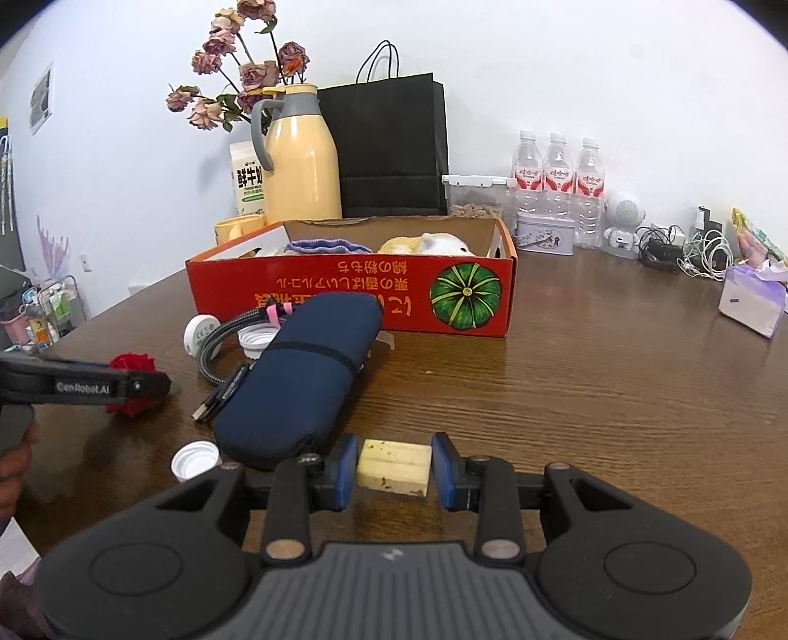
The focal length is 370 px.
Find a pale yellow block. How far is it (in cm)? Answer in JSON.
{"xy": [395, 467], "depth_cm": 13.0}
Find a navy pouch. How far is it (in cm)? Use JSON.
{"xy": [285, 405], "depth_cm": 18.6}
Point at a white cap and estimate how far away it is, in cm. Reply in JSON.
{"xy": [198, 456], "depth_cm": 17.8}
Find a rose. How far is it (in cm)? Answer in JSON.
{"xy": [294, 58], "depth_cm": 45.5}
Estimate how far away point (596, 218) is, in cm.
60.1
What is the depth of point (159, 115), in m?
0.787
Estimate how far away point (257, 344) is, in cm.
28.6
